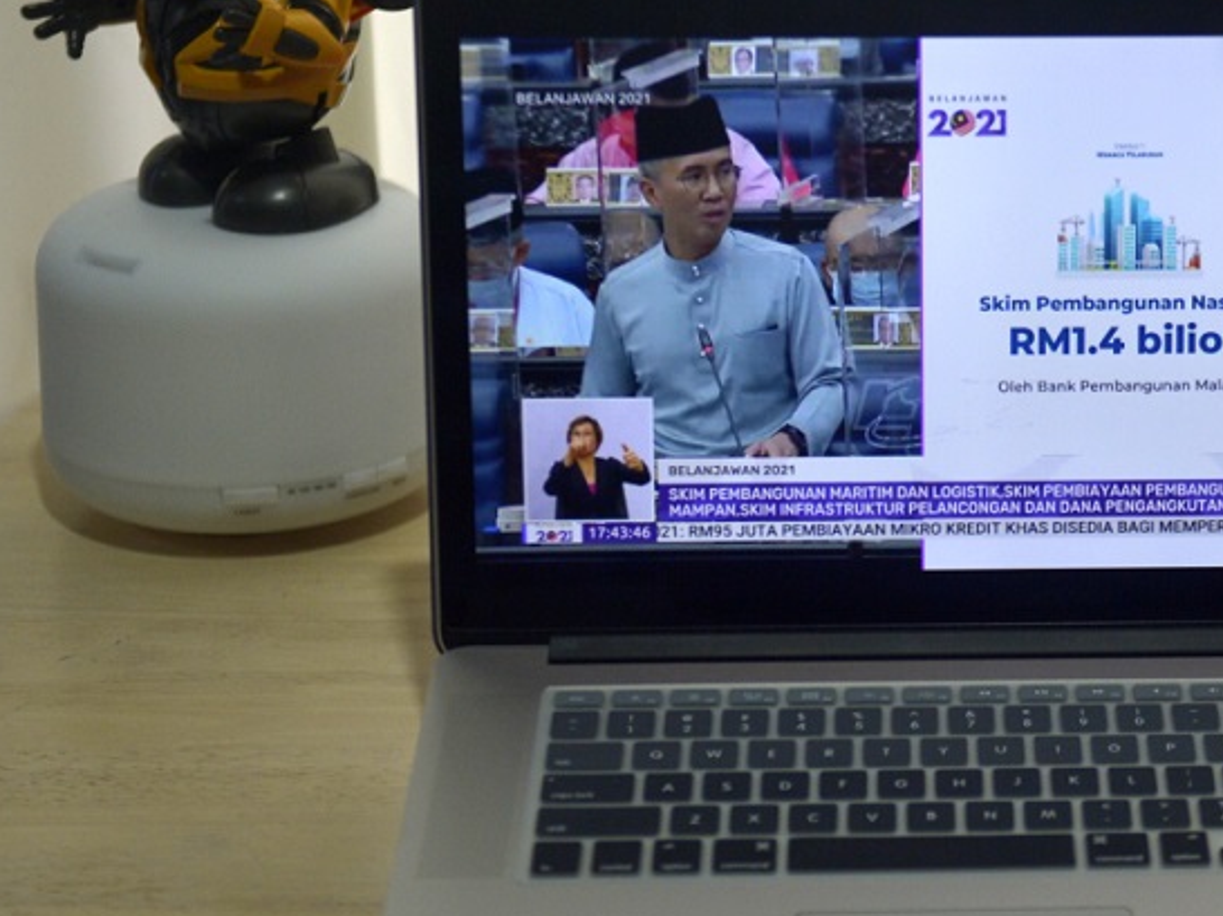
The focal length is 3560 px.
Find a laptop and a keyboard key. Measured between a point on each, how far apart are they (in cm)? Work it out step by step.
Laptop: pixel (906, 554), depth ≈ 123.7 cm
Keyboard key: pixel (928, 854), depth ≈ 114.6 cm
Difference across the image ≈ 9.4 cm
Depth difference = 123.7 - 114.6 = 9.1 cm
Straight-line distance = sqrt(difference across the image^2 + depth difference^2) = sqrt(9.4^2 + 9.1^2) = 13.1 cm
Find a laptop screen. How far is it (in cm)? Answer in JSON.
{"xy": [870, 292], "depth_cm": 121.7}
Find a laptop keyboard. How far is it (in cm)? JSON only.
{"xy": [953, 776], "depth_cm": 117.7}
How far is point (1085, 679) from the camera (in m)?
1.223
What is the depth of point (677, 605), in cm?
123.2
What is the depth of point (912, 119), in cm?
120.7
